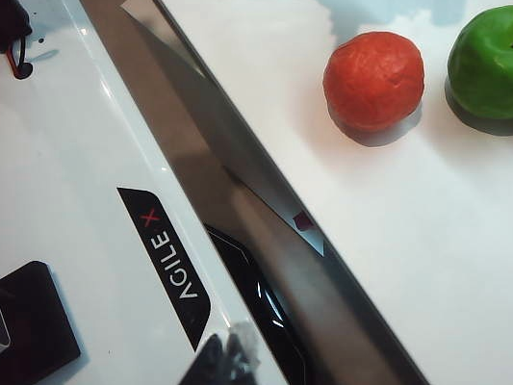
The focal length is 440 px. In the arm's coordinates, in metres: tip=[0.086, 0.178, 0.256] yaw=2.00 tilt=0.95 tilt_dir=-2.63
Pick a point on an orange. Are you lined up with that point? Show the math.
Orange: at (374, 80)
Where the gripper would land, going straight down: (316, 356)
Error right in the picture ≈ 0.060 m
Error up in the picture ≈ 0.170 m
Picture right, in the arm's axes = (cos(yaw), sin(yaw)) = (cos(2.00), sin(2.00)) = (-0.416, 0.909)
Picture up, in the arm's axes = (-sin(yaw), cos(yaw)) = (-0.909, -0.416)
Move = error right × picture right + error up × picture up = 0.060 × (-0.416, 0.909) + 0.170 × (-0.909, -0.416) = (-0.179, -0.016) m
New position = tip + move = (0.086, 0.178) + (-0.179, -0.016) = (-0.093, 0.162) m
Distance to move = √((-0.179)² + (-0.016)²) = 0.180 m
Lined up (within 0.02 m)? 0.180 ≥ 0.02, so no
